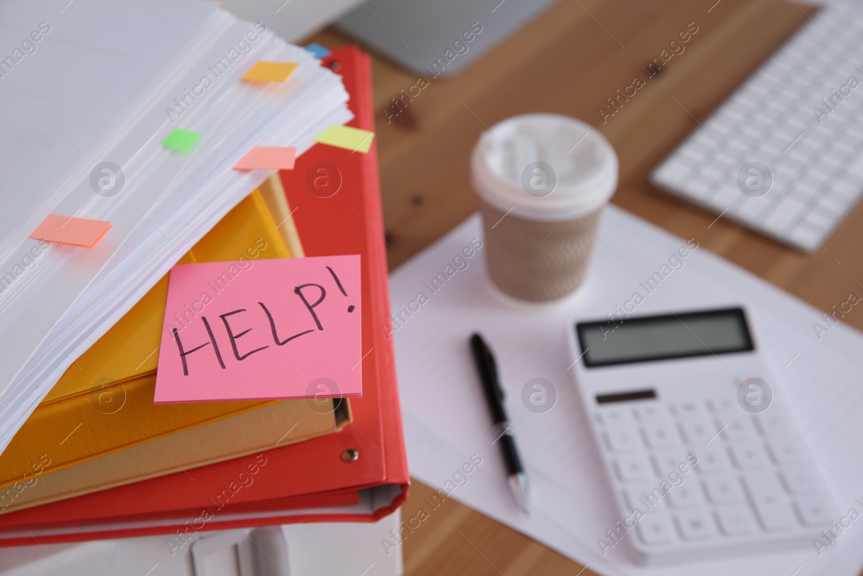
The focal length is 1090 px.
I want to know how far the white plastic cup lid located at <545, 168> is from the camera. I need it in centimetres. About 63.5 cm.
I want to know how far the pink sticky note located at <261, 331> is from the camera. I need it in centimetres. About 46.2 cm.
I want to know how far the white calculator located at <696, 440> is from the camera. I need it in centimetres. About 59.2 cm.
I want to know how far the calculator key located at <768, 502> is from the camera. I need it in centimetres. About 56.7 cm.
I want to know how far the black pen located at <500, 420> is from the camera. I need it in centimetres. About 61.1 cm.
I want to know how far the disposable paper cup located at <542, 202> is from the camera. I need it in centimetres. About 60.2 cm.
